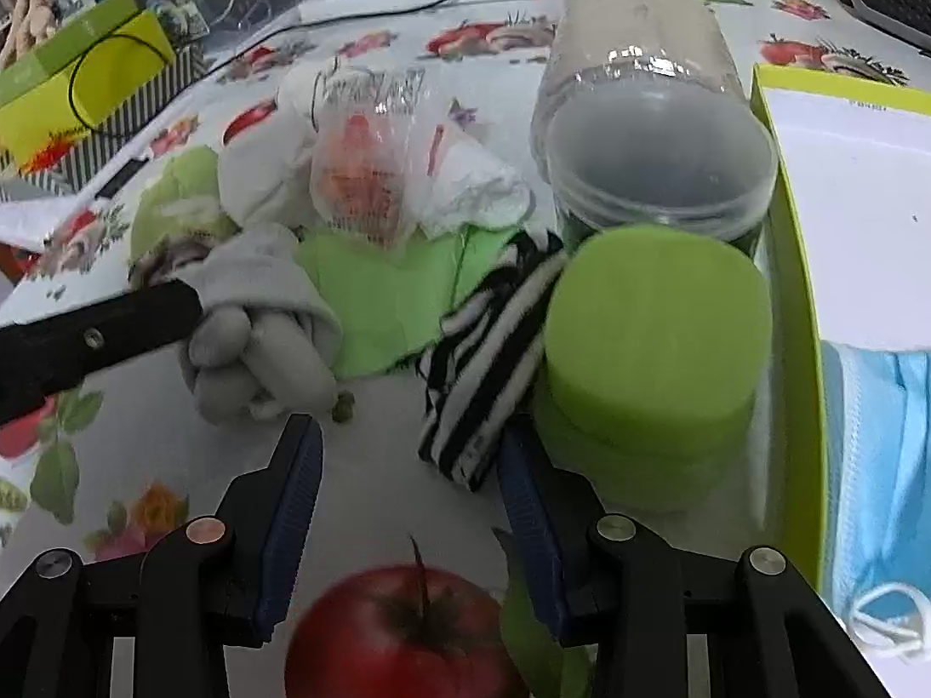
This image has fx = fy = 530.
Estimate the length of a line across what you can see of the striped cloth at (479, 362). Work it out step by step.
True size ≈ 6.2 cm
Edges: (429, 463), (539, 244)
Size in pixels = √((539 − 429)² + (463 − 244)²) = 245 px
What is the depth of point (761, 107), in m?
0.171
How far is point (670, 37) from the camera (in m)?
0.160
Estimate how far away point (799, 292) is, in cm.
12.1
